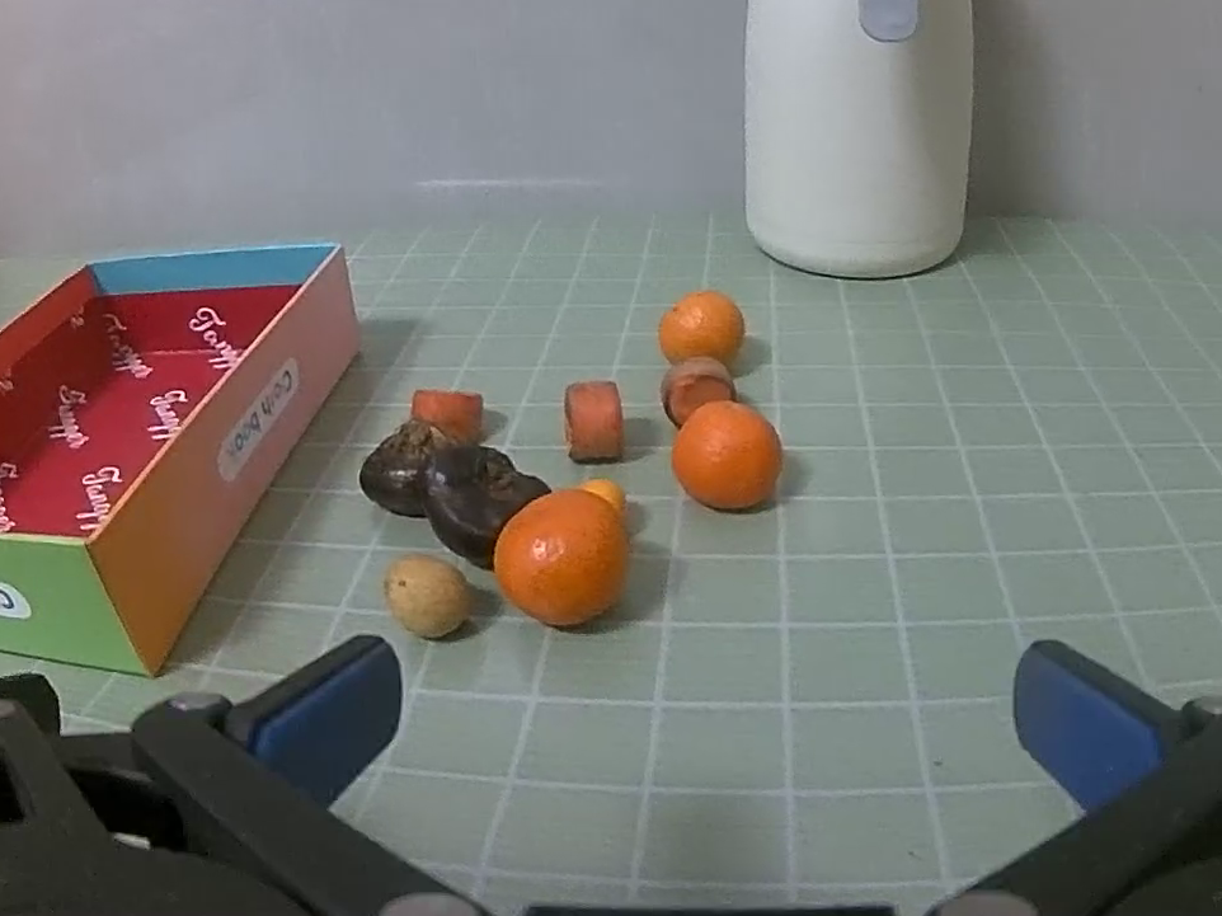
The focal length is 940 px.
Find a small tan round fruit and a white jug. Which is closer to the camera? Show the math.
Small tan round fruit: pixel (427, 597), depth ~ 27.6 cm
White jug: pixel (859, 70), depth ~ 45.3 cm
Compare the depths: 27.6 < 45.3
Closer to the camera: small tan round fruit
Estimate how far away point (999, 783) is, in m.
0.234
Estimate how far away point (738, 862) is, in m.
0.216
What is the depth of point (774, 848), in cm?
22.0
